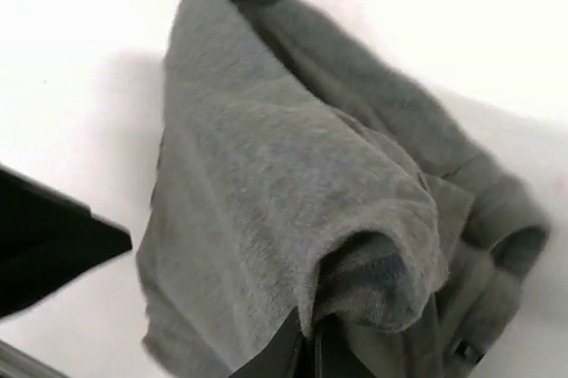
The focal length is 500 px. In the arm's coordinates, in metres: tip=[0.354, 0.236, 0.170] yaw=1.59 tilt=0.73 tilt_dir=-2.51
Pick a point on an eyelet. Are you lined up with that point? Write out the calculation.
Eyelet: pixel (470, 351)
Where the gripper would land if lowered straight down: (454, 213)
Gap right in the picture ≈ 0.023 m
Gap up in the picture ≈ -0.065 m
Picture right, in the arm's axes = (cos(yaw), sin(yaw)) = (cos(1.59), sin(1.59)) = (-0.019, 1.000)
Picture up, in the arm's axes = (-sin(yaw), cos(yaw)) = (-1.000, -0.019)
Move = gap right * picture right + gap up * picture up = 0.023 * (-0.019, 1.000) + (-0.065) * (-1.000, -0.019) = (0.065, 0.024) m
Target = tip + move = (0.354, 0.236) + (0.065, 0.024) = (0.419, 0.260) m
Distance to move = sqrt(0.065^2 + 0.024^2) = 0.069 m
Lined up (within 0.02 m)? 0.069 >= 0.02, so no
